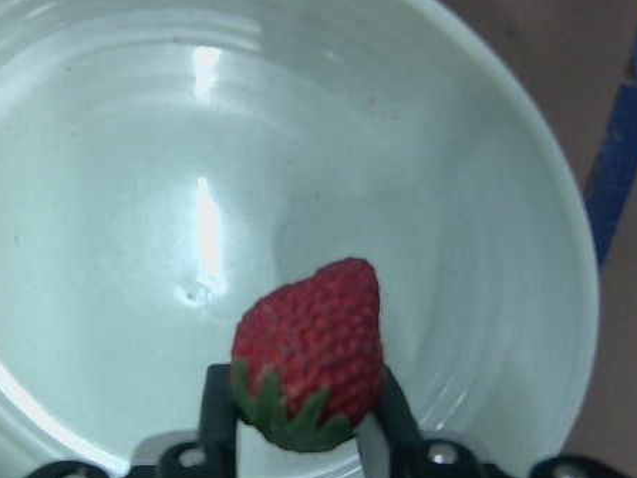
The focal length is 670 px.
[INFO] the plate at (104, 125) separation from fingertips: 8.5 centimetres
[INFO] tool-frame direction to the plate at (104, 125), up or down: up
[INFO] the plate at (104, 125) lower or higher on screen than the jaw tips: higher
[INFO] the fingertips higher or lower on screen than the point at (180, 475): higher
